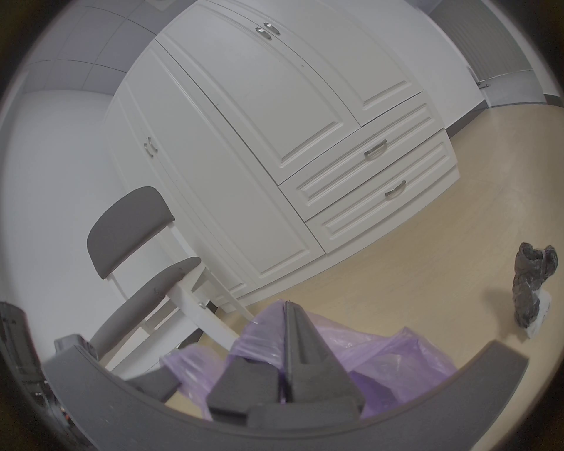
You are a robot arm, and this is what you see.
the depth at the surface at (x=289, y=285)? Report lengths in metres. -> approx. 0.763m
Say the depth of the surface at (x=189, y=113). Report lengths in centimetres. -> approx. 52.3cm
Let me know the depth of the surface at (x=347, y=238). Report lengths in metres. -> approx. 0.630m
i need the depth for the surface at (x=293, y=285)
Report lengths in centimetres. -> approx. 76.3cm
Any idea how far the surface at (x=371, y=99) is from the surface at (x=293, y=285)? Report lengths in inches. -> approx. 35.8in
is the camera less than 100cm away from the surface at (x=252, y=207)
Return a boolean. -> true
